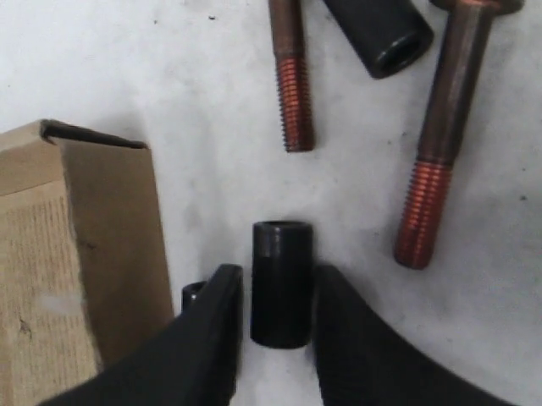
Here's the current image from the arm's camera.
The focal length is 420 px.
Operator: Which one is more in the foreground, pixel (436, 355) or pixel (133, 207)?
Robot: pixel (436, 355)
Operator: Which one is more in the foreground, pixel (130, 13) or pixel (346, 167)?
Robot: pixel (346, 167)
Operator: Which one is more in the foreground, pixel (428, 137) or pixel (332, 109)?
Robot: pixel (428, 137)
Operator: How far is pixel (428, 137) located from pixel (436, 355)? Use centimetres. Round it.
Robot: 6 cm
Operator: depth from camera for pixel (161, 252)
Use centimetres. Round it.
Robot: 15 cm
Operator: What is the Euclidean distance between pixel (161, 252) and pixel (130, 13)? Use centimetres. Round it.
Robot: 9 cm
